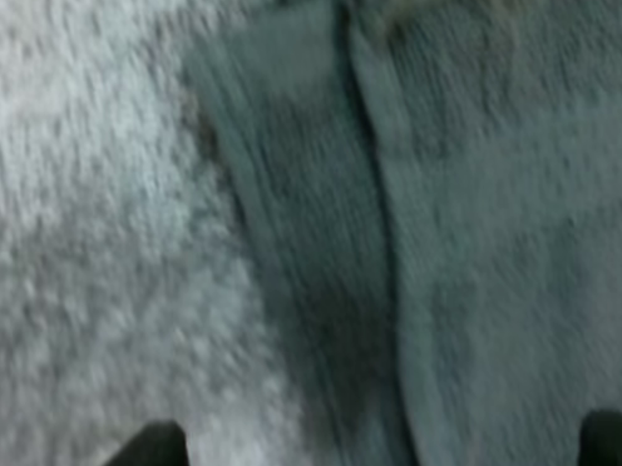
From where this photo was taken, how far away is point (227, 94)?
Somewhere near 4.9 in.

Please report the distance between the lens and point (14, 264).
4.1 in from the camera.

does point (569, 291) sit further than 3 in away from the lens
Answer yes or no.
yes

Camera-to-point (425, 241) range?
Its depth is about 6.1 in.

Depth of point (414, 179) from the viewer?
Estimated at 6.0 in.

